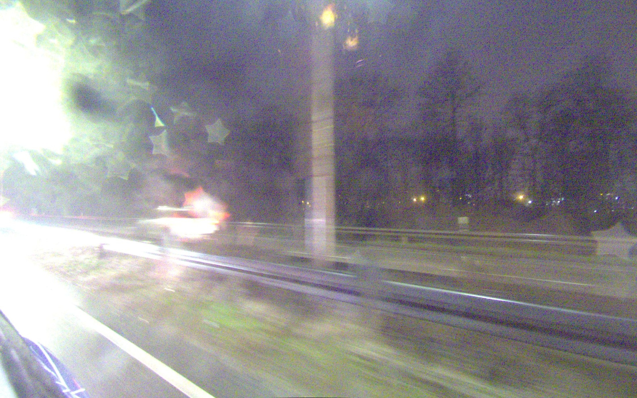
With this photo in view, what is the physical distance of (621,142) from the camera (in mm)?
24225

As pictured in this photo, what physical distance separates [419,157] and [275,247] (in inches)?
406

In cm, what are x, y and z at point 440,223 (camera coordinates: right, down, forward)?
(670, 129, 1745)

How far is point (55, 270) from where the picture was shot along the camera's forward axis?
26.0 ft

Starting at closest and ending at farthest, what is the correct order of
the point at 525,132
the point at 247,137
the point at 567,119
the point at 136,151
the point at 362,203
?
1. the point at 362,203
2. the point at 567,119
3. the point at 525,132
4. the point at 247,137
5. the point at 136,151

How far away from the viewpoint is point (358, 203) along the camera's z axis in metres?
22.4

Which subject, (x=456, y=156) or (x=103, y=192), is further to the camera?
(x=103, y=192)

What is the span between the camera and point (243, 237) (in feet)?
65.0

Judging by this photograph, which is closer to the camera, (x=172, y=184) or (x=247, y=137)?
(x=172, y=184)

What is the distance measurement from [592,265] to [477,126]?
42.8 m

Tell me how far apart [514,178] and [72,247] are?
36.1 m

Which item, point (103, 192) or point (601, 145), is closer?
point (601, 145)

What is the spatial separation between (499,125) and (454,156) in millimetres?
5600

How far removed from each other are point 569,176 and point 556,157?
84.4 inches

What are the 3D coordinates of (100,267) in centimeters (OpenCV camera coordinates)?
(-546, 173, 848)

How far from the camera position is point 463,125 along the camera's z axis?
110ft

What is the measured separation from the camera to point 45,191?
74.9 m

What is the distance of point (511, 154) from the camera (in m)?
35.3

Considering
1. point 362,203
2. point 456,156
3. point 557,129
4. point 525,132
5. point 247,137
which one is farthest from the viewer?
point 247,137

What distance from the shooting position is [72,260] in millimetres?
9112

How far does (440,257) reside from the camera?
11.5 metres

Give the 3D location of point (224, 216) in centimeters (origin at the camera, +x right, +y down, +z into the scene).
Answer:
(-331, 67, 1226)

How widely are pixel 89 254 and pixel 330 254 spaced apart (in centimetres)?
745
